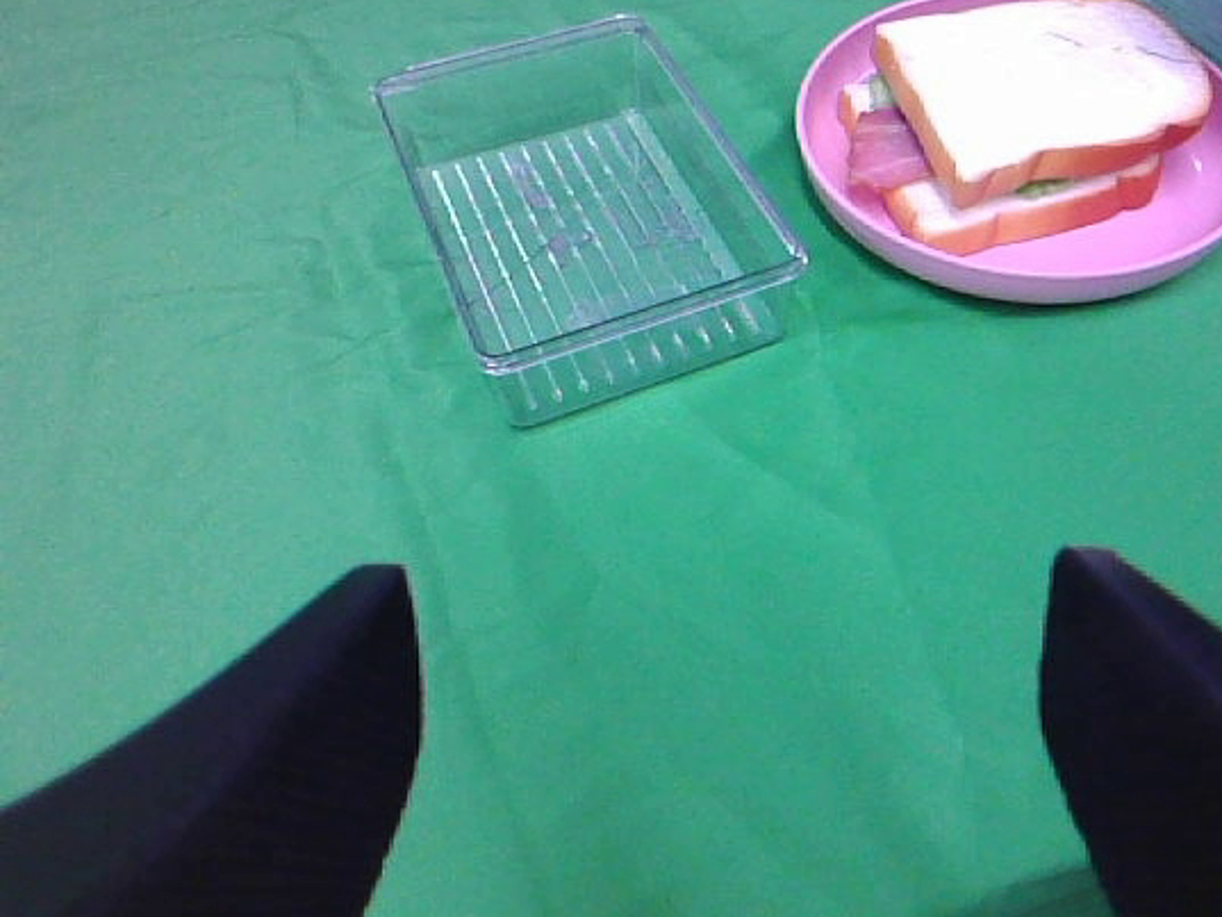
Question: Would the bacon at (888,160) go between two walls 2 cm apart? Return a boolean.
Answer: false

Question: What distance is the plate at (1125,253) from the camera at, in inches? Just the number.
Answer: 19.7

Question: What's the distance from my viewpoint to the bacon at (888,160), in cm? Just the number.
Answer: 51.0

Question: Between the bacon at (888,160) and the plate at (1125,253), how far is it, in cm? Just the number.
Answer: 11.2

